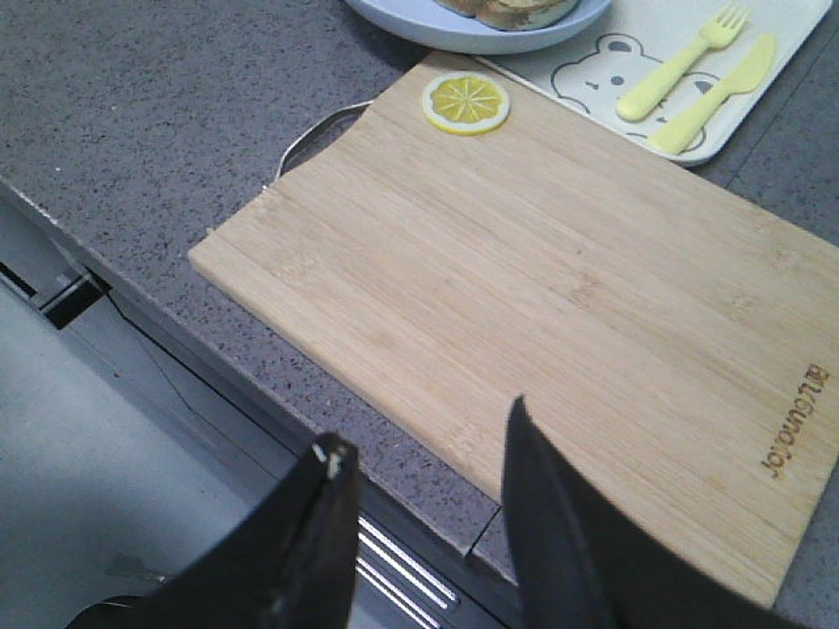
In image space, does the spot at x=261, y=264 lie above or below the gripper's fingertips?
above

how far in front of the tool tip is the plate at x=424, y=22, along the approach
35.5 cm

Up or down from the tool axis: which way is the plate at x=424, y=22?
up

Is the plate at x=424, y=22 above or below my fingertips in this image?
above

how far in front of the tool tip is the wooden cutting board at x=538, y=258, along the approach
25.3 cm

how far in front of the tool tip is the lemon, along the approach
34.5 cm

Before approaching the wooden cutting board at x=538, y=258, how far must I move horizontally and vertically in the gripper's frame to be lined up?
right 6.5 cm and down 3.6 cm

